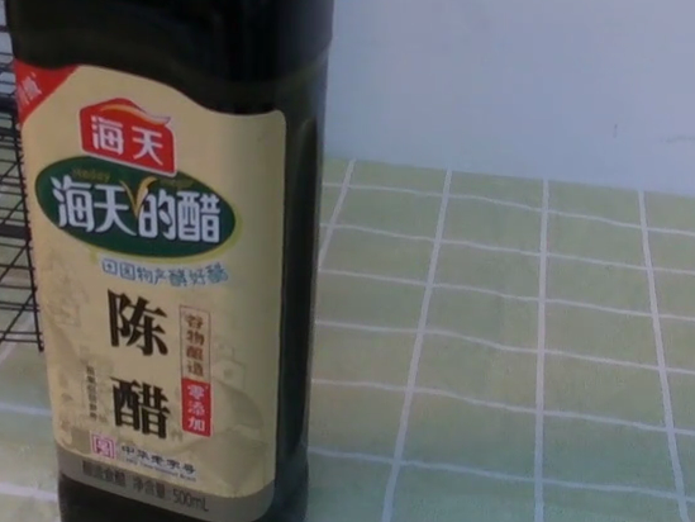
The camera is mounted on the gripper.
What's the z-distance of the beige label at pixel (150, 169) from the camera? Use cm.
About 25.8 centimetres
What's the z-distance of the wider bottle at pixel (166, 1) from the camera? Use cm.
About 23.4 centimetres
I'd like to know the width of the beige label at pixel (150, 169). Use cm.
About 6.3 centimetres
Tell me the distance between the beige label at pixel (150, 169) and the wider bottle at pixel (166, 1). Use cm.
About 3.9 centimetres
